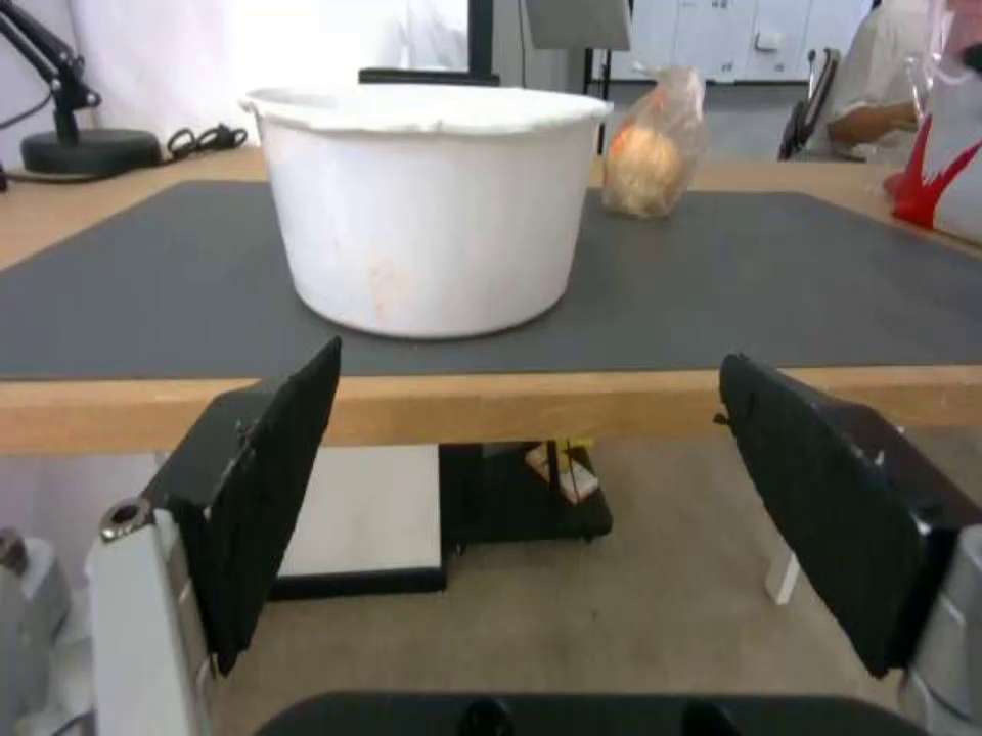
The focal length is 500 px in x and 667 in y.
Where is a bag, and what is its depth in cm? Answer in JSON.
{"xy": [656, 149], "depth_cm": 49.2}
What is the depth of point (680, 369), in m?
0.290
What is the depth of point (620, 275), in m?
0.398
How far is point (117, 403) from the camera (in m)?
0.255
